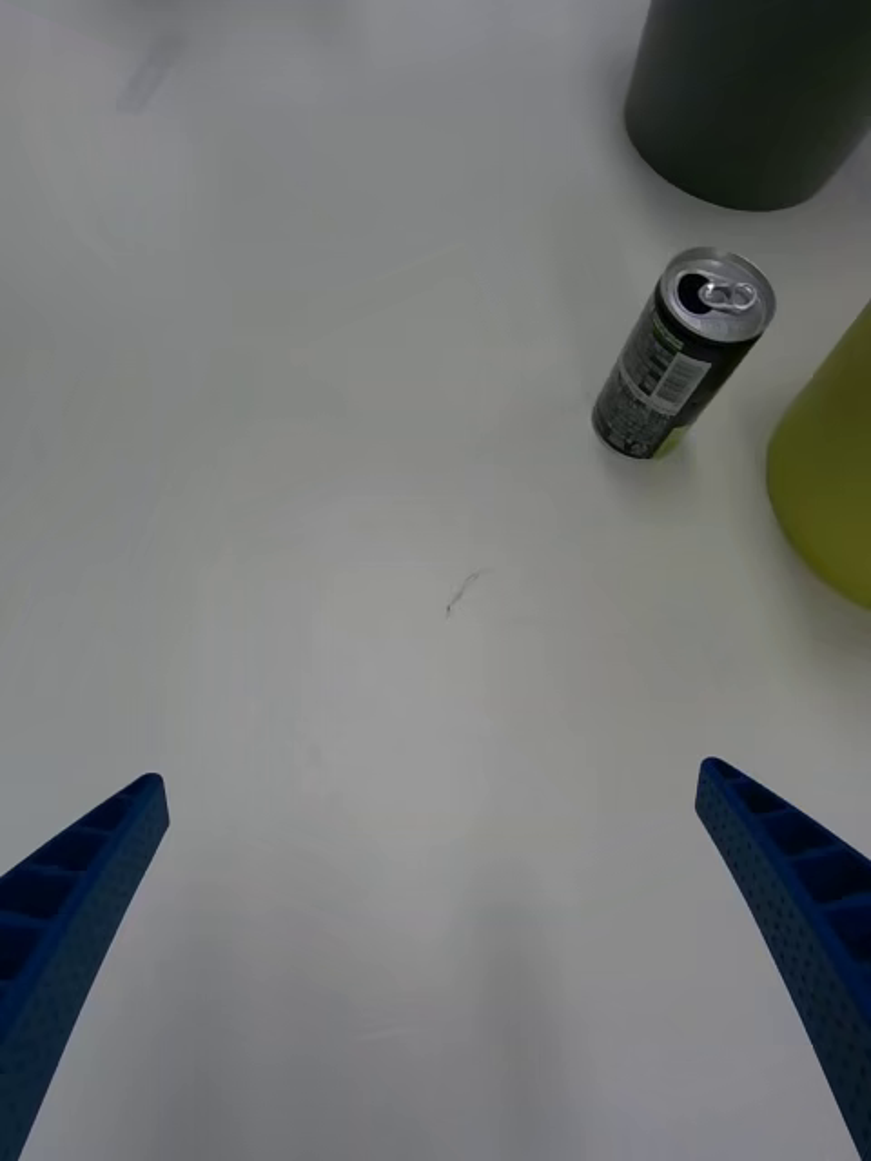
Jaw opening for the can? -> About 4.9 centimeters across.
How long is the can physically? -> About 10.9 centimeters, I think.
Say the depth of the can. -> Estimated at 30.9 centimeters.
